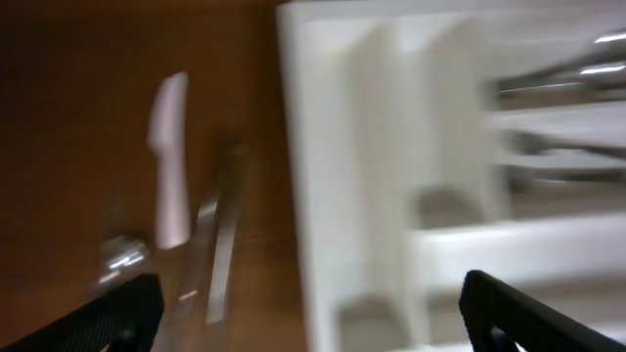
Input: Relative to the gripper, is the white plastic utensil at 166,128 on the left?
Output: yes
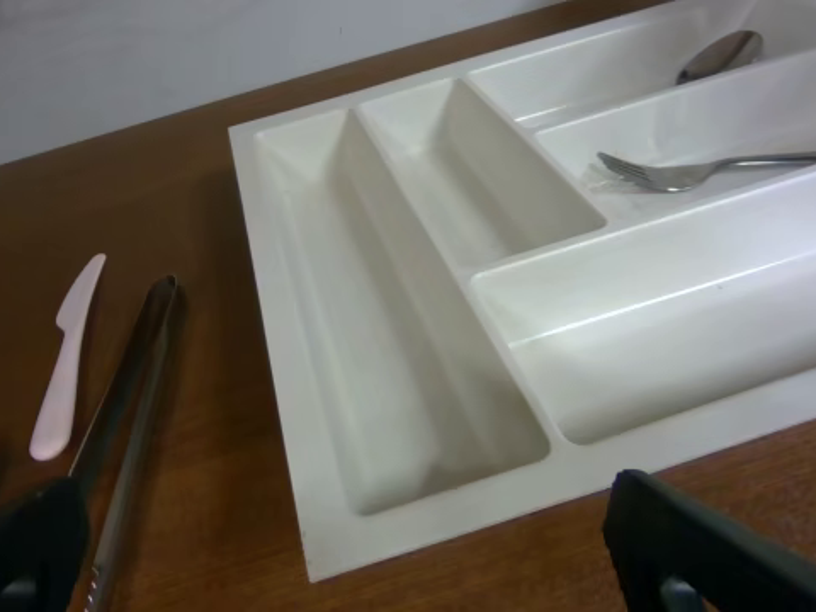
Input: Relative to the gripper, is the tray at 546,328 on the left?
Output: no
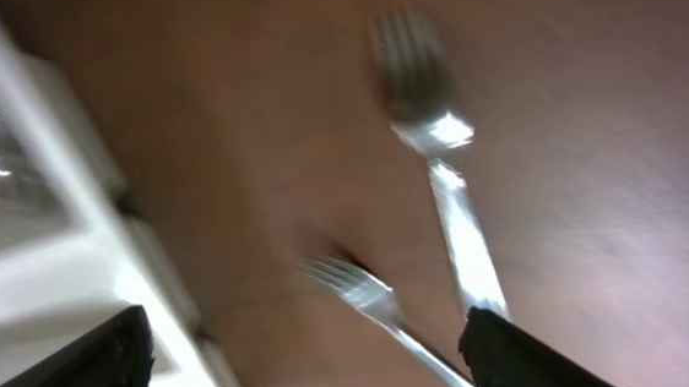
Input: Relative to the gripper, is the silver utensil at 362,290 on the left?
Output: no
